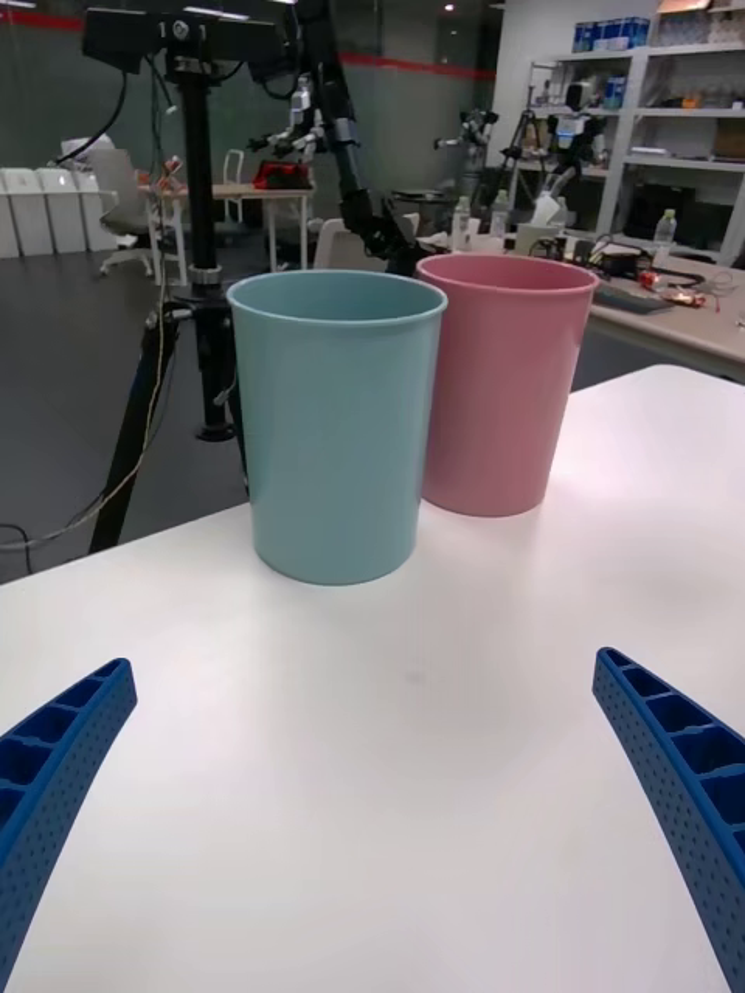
**Is the light blue bin located at (x=332, y=436)'s width bigger than 400 millimeters? (yes/no)**
no

**what is distance of the light blue bin located at (x=332, y=436) to the camera
Measure in millimeters. Just the number.**
434

**Q: distance between the pink bin located at (x=503, y=390) and the light blue bin located at (x=332, y=436) in millimeters? Just the number.**
182

**what length is the light blue bin located at (x=332, y=436)
Measure in millimeters. Just the number.**
269

